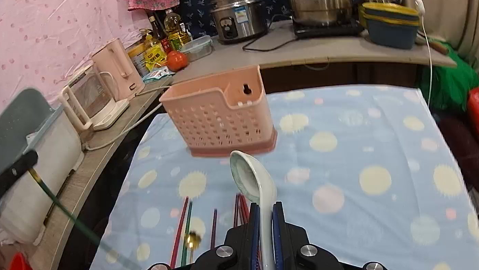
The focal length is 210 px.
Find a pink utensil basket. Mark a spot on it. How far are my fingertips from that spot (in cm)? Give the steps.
Where the fingertips would meet: pixel (268, 216), depth ≈ 12.9 cm
Pink utensil basket: pixel (216, 118), depth ≈ 34.9 cm
Forward = object depth - fingertip depth = 34.9 - 12.9 = 22.0 cm
Right of the fingertips ≈ -8.5 cm
Down from the fingertips ≈ -10.2 cm
Total distance = √(forward² + right² + down²) = √(22.0² + (-8.5)² + (-10.2)²) = 25.7 cm
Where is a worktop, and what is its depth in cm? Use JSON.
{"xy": [384, 146], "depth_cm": 33.5}
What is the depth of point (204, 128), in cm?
37.3
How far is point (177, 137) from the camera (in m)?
0.51
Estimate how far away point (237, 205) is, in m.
0.33
